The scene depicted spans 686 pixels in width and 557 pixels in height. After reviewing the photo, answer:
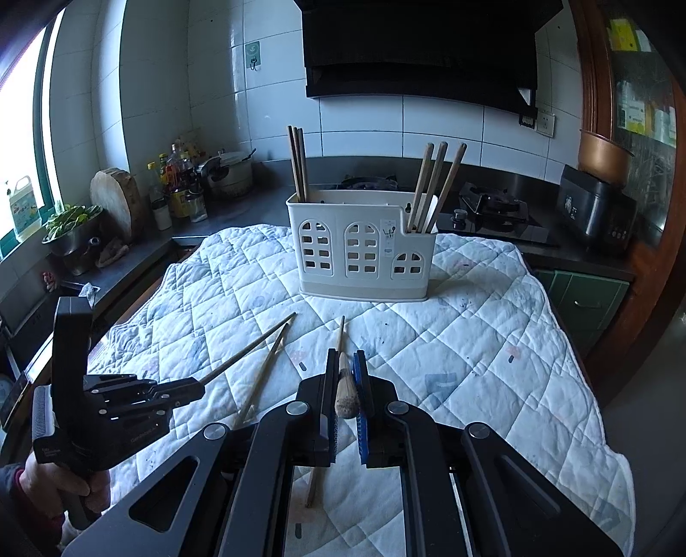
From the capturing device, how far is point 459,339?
0.309 m

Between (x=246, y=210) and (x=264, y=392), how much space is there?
72.8cm

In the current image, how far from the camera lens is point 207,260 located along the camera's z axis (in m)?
0.514

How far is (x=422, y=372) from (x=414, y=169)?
2.967ft

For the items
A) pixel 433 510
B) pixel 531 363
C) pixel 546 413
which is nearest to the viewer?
pixel 433 510

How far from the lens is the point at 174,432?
212 millimetres

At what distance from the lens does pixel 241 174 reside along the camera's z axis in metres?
0.926

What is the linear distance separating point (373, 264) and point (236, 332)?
206 mm

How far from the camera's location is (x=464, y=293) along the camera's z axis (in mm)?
382

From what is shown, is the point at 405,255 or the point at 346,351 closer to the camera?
the point at 346,351

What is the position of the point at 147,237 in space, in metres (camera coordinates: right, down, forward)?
(-0.687, -0.194, 0.735)

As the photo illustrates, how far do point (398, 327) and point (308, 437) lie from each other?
278 millimetres

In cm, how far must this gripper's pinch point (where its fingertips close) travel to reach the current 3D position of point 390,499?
14.7

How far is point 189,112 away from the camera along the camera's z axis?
90.1cm

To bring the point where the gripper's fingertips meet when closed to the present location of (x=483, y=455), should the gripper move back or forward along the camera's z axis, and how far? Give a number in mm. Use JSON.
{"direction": "back", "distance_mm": 75}

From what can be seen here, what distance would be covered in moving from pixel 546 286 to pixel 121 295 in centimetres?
116.0

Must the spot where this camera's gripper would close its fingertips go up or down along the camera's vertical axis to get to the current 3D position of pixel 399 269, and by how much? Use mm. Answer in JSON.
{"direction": "up", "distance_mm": 66}

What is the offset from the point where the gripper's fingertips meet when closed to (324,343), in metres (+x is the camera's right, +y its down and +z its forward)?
(-0.022, 0.026, 0.187)

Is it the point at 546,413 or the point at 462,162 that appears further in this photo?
the point at 462,162

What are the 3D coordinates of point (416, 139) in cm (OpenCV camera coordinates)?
(29.6, -60.4, 88.7)

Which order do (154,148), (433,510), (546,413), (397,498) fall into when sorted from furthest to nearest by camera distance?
(154,148) → (546,413) → (397,498) → (433,510)

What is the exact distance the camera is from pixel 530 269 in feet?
1.463

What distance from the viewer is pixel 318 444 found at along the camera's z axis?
0.219 ft

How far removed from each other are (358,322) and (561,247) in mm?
681

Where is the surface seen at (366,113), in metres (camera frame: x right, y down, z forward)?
(0.096, -0.697, 0.861)

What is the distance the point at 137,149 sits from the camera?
68.5 cm

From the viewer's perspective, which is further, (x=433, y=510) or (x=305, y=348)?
(x=305, y=348)
